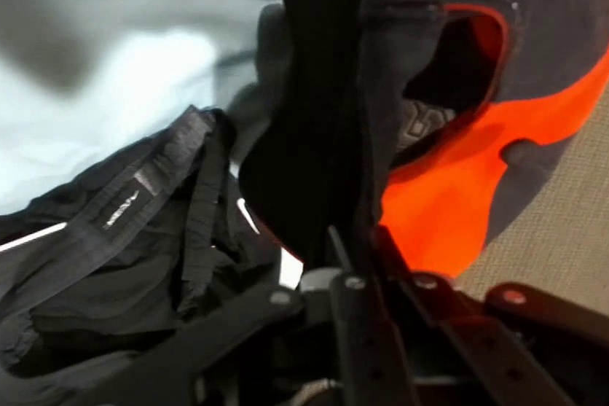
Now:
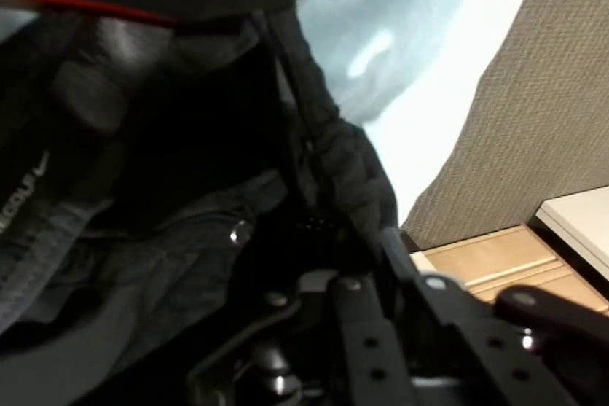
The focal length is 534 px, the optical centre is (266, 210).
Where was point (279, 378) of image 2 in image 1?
moved
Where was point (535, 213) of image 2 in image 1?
hidden
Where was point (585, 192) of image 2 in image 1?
hidden
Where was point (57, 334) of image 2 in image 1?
[127, 269]
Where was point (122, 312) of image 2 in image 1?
[155, 265]
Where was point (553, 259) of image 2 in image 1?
out of view
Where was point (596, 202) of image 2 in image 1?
hidden
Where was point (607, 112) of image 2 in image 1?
hidden
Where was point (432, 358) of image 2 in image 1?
on the gripper
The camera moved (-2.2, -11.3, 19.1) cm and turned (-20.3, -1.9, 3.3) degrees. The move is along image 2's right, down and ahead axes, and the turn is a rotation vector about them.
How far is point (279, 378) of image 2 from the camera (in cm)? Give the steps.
Match in image 1: it moved, so can't triangulate
Estimated depth ≈ 12.2 cm
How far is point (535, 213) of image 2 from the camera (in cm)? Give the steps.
Match in image 1: hidden, so can't triangulate
Estimated depth ≈ 200.9 cm
